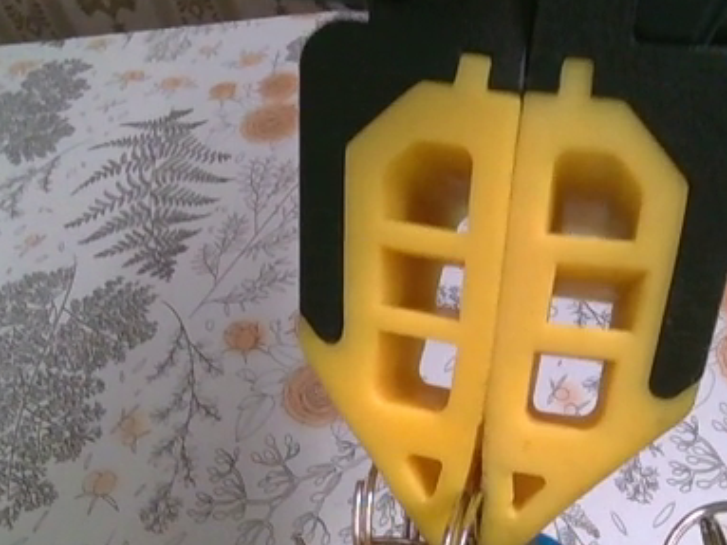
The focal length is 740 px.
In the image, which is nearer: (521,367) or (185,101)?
(521,367)

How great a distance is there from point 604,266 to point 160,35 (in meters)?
0.578

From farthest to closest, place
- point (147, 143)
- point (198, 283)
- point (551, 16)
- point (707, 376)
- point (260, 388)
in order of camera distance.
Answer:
point (147, 143)
point (198, 283)
point (260, 388)
point (707, 376)
point (551, 16)

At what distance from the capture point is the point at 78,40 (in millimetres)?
616

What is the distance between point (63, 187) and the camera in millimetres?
492

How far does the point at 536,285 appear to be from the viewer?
0.087 meters

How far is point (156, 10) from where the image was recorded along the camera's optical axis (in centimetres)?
65.9

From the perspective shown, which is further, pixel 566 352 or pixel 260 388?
pixel 260 388

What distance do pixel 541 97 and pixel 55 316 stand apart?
0.382 meters

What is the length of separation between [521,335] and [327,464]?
25.0cm

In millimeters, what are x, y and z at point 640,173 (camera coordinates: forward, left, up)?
(81, -31, 11)

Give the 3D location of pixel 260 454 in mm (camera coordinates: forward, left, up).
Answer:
(334, 45, -81)

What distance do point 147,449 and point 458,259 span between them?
0.291 m

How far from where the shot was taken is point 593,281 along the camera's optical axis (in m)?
0.090

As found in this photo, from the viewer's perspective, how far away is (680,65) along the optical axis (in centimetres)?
7.7

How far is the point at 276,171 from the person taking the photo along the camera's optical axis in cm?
46.7

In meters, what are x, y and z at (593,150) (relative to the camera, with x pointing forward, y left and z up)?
(0.082, -0.026, 0.014)

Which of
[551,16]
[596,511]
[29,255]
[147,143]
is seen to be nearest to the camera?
[551,16]

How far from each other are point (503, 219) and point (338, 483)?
251 mm

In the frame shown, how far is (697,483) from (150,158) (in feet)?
1.243

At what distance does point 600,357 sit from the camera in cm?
8.7

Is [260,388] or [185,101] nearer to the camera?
[260,388]

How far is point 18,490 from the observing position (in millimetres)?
345
